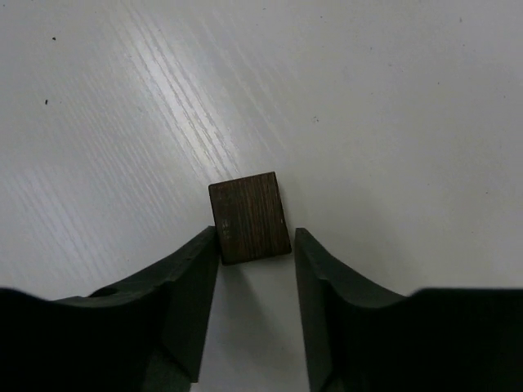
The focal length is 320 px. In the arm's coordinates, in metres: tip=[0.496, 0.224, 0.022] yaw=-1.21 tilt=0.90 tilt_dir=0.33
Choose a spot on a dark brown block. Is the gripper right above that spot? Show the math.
Dark brown block: at (248, 208)
Spot straight below the gripper: (256, 234)
Error right in the image ≈ -0.004 m
Error up in the image ≈ 0.013 m
Image right, in the arm's axes = (cos(yaw), sin(yaw)) = (cos(-1.21), sin(-1.21)) = (0.353, -0.936)
Image up, in the arm's axes = (-sin(yaw), cos(yaw)) = (0.936, 0.353)
Move = error right · image right + error up · image up = -0.004 · (0.353, -0.936) + 0.013 · (0.936, 0.353) = (0.011, 0.008) m
Goal = tip + move = (0.496, 0.224) + (0.011, 0.008) = (0.507, 0.232) m
Distance to move = √(0.011² + 0.008²) = 0.014 m
Lined up (within 0.02 m)? 0.014 < 0.02, so yes
